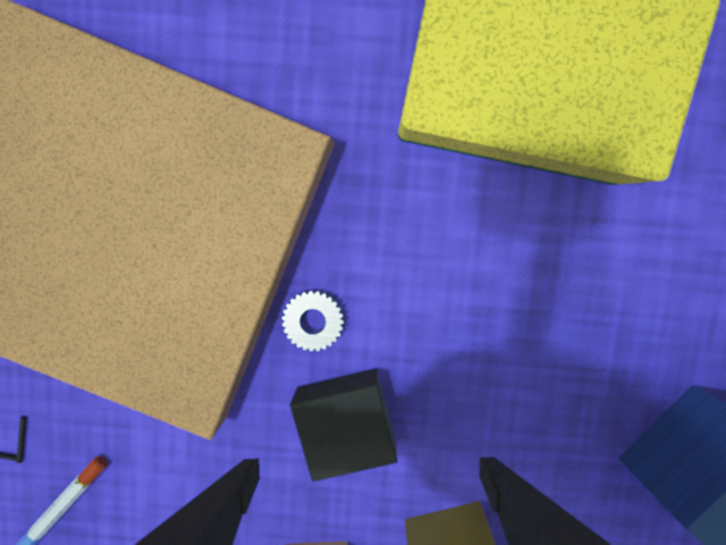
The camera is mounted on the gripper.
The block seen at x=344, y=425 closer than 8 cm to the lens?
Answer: No.
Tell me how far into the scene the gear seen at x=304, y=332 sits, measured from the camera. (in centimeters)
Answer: 20.7 cm.
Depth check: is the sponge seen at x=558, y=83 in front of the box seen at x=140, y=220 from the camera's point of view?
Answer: Yes.
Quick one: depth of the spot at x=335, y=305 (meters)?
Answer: 0.204 m.
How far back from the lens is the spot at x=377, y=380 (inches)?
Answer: 7.9 in.
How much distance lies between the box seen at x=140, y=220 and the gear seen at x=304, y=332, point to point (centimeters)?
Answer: 8.2 cm.
